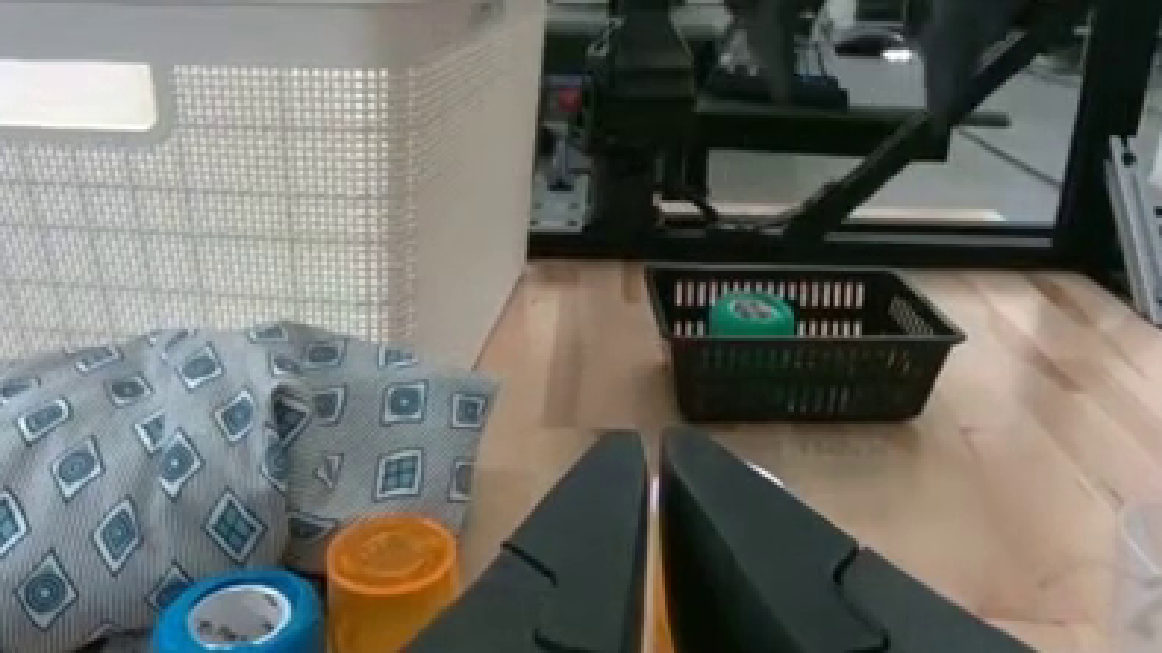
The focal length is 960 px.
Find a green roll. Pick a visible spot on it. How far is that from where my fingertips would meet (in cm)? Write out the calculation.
Where the fingertips would meet: at (655, 465), depth ≈ 11.0 cm
Green roll: at (751, 310), depth ≈ 52.3 cm
Ahead = object depth - fingertip depth = 52.3 - 11.0 = 41.3 cm
Right of the fingertips ≈ 9.1 cm
Down from the fingertips ≈ -1.3 cm
Total distance = √(ahead² + right² + down²) = √(41.3² + 9.1² + (-1.3)²) = 42.3 cm
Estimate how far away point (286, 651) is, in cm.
28.2
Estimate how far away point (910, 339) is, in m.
0.482
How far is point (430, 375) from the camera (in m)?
0.355
